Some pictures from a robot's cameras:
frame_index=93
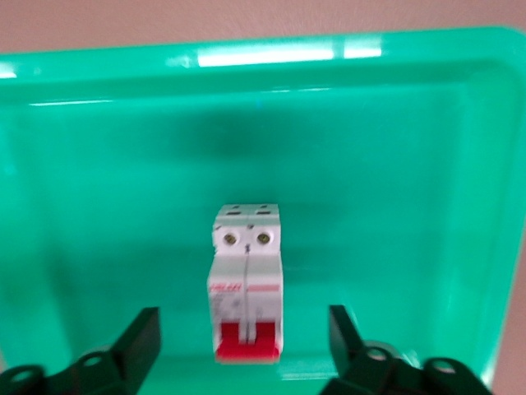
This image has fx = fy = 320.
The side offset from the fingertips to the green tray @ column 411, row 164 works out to 4.1 inches right.
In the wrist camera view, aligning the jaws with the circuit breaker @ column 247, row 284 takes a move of 0.1 inches right and 0.8 inches up.
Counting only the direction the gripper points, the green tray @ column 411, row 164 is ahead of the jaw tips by 1.9 inches.
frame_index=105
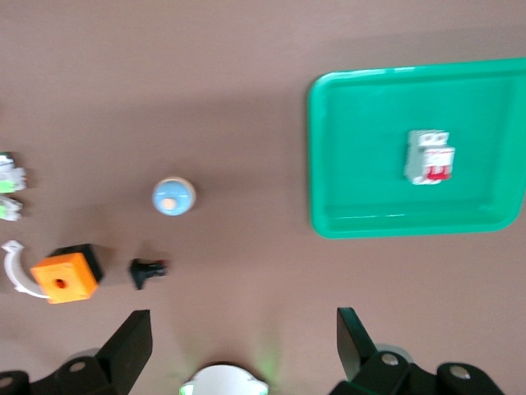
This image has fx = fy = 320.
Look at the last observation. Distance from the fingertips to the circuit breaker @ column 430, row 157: 15.0 inches.
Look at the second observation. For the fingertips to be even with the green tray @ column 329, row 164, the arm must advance 14.2 inches.
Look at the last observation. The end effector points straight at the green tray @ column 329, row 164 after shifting 4.7 inches right and 2.9 inches up.
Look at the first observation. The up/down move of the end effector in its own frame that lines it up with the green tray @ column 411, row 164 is 3.0 inches up.
